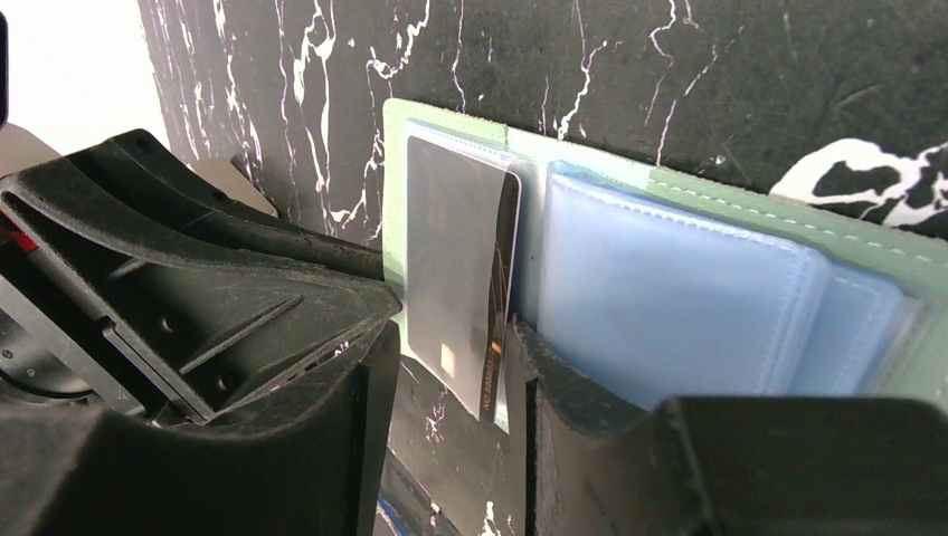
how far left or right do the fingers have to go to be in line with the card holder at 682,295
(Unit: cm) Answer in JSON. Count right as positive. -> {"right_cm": 4.9}
